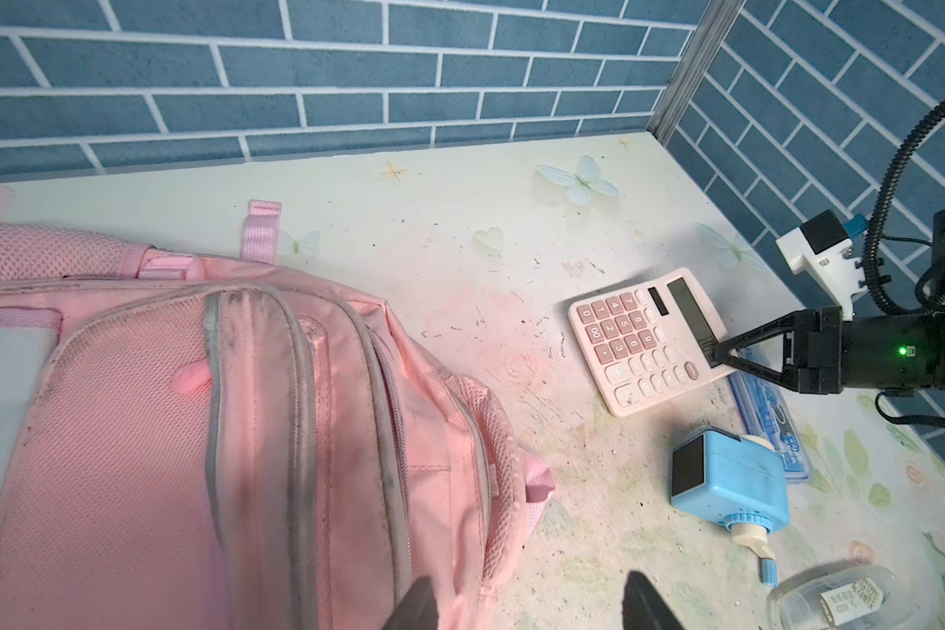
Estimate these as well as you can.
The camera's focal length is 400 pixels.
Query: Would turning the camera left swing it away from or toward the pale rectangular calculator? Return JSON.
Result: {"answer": "away from"}
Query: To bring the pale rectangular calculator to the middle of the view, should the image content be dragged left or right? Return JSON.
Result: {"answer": "left"}
